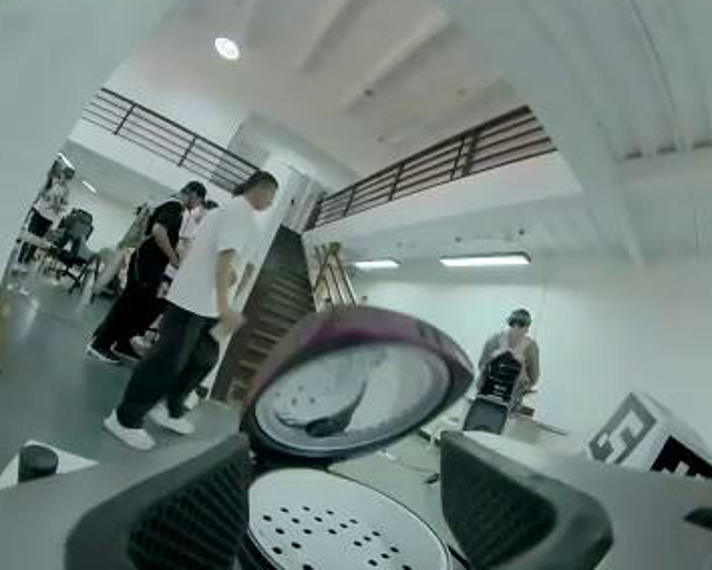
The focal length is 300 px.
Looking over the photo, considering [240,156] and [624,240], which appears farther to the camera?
[240,156]

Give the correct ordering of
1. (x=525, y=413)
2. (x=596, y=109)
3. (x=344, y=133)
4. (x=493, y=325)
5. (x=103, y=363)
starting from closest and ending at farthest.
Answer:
(x=596, y=109) < (x=103, y=363) < (x=525, y=413) < (x=493, y=325) < (x=344, y=133)

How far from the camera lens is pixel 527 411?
105.14 inches

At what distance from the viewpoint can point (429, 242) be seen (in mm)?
4334

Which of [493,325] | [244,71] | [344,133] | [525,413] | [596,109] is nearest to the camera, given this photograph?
[596,109]

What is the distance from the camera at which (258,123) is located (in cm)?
665.1

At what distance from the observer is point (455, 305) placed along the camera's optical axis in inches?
160.69

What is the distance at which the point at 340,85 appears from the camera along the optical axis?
649.3cm

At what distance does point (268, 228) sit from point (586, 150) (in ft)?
7.809

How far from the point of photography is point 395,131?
729.4 centimetres

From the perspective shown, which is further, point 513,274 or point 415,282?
point 415,282

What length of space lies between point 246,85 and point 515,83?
22.360 ft

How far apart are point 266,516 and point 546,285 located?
142.70 inches

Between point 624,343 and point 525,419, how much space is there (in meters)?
1.161

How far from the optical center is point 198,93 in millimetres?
5593

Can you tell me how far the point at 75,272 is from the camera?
3600 millimetres

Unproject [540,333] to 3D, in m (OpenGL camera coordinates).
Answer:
(1.981, -0.511, -2.965)

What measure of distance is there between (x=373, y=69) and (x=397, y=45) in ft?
2.810

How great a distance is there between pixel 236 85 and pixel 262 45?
1.130m

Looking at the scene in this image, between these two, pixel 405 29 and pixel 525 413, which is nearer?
pixel 525 413

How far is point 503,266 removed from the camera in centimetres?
368.1

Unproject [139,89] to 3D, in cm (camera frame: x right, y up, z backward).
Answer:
(-446.0, 411.2, -485.9)

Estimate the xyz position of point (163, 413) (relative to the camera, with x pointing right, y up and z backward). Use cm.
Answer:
(-123.2, -82.7, -165.2)
